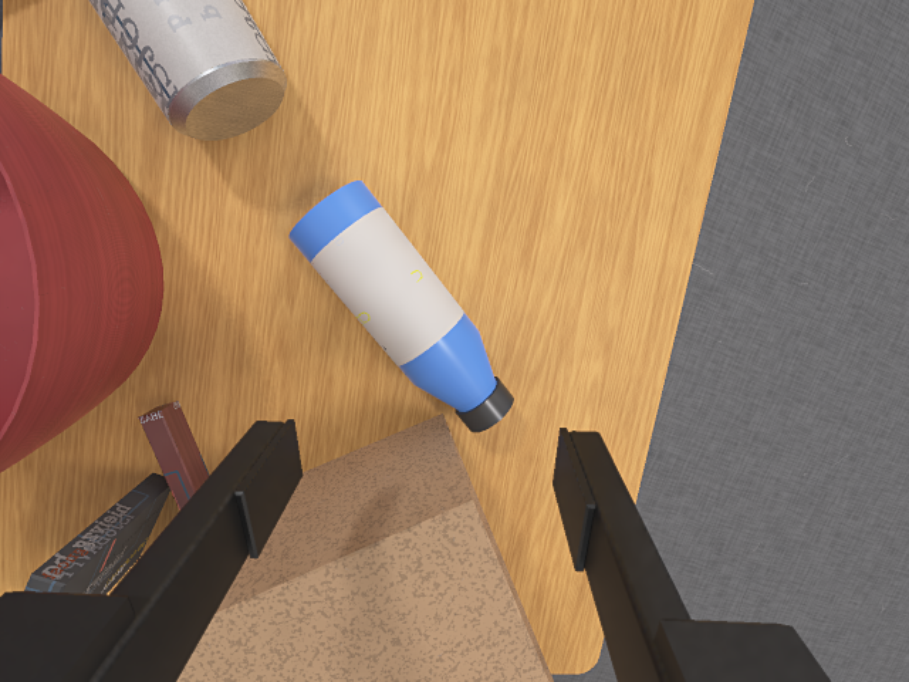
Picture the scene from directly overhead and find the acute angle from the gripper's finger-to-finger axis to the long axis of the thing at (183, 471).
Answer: about 73°
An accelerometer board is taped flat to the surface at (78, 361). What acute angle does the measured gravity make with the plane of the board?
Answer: about 4°
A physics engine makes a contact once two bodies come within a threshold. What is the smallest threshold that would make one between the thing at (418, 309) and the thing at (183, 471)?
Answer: about 0.104 metres
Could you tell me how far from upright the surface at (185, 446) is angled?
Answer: about 1°
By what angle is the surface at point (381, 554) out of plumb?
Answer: about 90°
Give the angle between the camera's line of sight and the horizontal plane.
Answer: about 78°
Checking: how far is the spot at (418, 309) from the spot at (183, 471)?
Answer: about 0.147 metres
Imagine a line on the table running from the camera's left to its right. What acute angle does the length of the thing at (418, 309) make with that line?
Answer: about 52°
